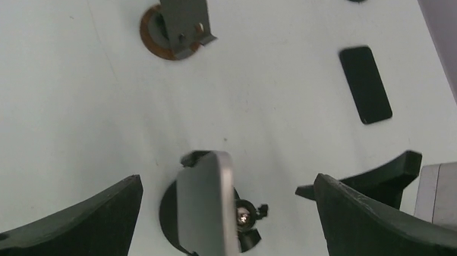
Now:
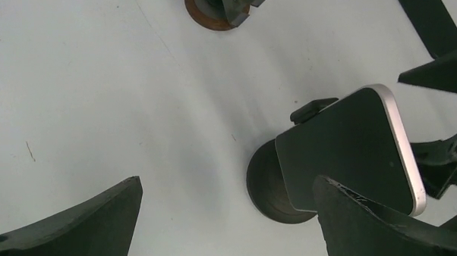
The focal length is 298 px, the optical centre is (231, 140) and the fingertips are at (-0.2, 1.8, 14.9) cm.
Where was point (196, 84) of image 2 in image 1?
[131, 105]
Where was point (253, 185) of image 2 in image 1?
[167, 214]
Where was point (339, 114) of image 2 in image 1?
[201, 172]
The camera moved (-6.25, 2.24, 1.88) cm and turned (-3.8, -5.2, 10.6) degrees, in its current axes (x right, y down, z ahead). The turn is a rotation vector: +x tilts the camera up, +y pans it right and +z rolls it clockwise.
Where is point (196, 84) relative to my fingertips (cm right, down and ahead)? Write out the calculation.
Same point in image 1: (131, 105)
Lens distortion: small
Without the rotation = (131, 105) rotated by (3.8, 5.2, -10.6) degrees = (153, 102)
Parallax in x = 153 - 196 = -43 px
Pixels from centre = 153 - 231 = -78 px
Depth = (focal length · move right - pixels from centre · move ahead) / parallax = (298 · (-6.25) - (-78) · 1.88) / (-43) = (-1862.5 - (-146.64)) / (-43) = -1715.86 / (-43) = 39.9 cm
Right of the camera = (x - centre x) · depth / focal length = (196 - 231) · 39.9 / 298 = -4.7 cm
Down from the camera = (y - centre y) · depth / focal length = (84 - 140) · 39.9 / 298 = -7.5 cm
Offset = (right, down, depth) - fingertips = (-4.7, -7.5, 39.9) - (-0.2, 1.8, 14.9) = (-4.5, -9.3, 25.0) cm
Would the fingertips close on that exact spot? no
